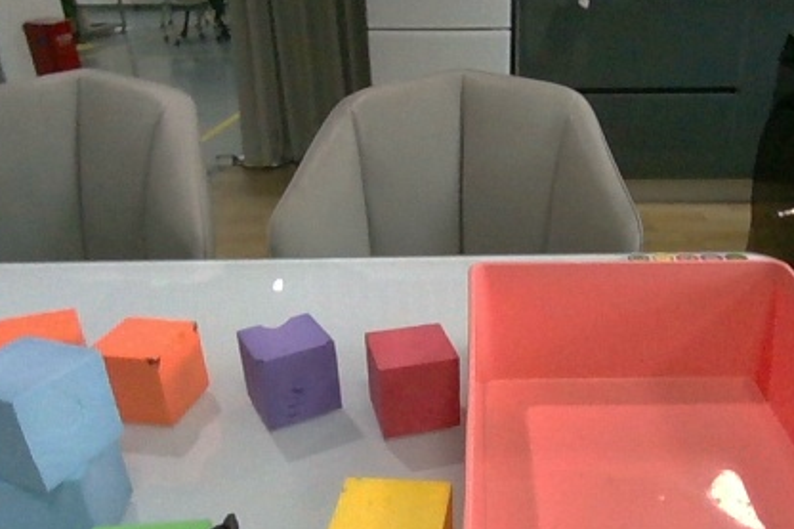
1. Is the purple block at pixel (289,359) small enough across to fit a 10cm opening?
yes
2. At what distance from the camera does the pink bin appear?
The depth is 55.2cm.
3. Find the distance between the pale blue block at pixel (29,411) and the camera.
Its depth is about 40.2cm.
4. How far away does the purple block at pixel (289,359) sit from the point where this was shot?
I'd estimate 55.9cm.
